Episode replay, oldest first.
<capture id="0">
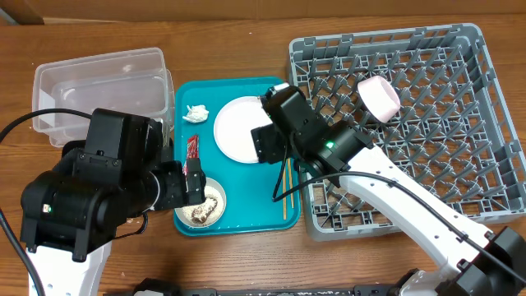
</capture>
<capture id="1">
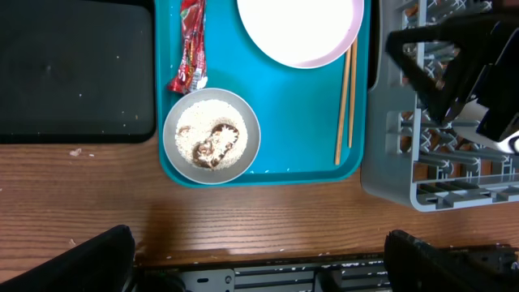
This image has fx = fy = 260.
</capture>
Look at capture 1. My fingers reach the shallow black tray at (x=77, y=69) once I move 9 in to the left, 1 in up and 10 in forward.
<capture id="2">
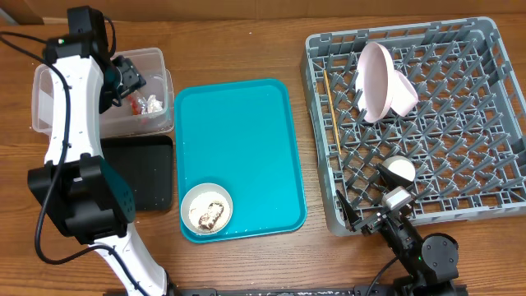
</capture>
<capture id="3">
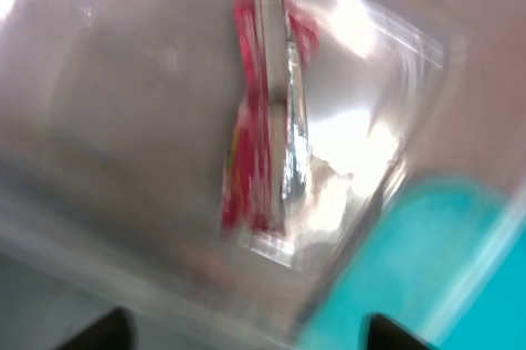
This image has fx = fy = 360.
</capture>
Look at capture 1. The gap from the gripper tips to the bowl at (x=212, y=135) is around 10 in.
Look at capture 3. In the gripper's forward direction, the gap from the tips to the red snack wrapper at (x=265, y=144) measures 6 in.
